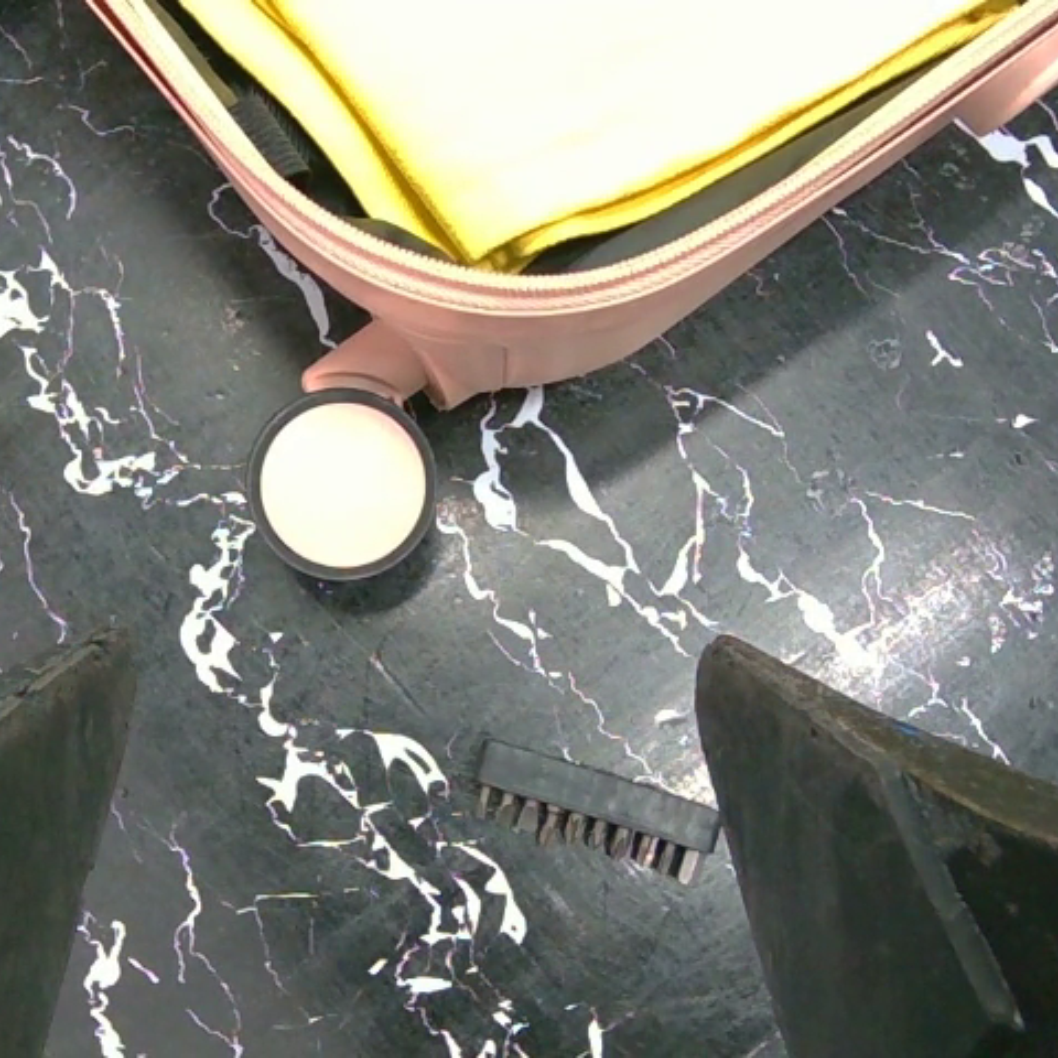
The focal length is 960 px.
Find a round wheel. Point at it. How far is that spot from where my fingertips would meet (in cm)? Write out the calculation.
Where the fingertips would meet: pixel (410, 652), depth: about 14.9 cm
Round wheel: pixel (342, 463), depth: about 26.6 cm
Forward = object depth - fingertip depth = 26.6 - 14.9 = 11.7 cm
Right of the fingertips: about -2.1 cm
Down from the fingertips: about -3.8 cm
Distance = sqrt(forward^2 + right^2 + down^2) = sqrt(11.7^2 + (-2.1)^2 + (-3.8)^2) = 12.5 cm
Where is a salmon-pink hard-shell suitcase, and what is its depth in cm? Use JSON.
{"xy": [472, 331], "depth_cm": 22.0}
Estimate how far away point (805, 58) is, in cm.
29.1
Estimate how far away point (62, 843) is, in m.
0.12
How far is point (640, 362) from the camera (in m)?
0.32
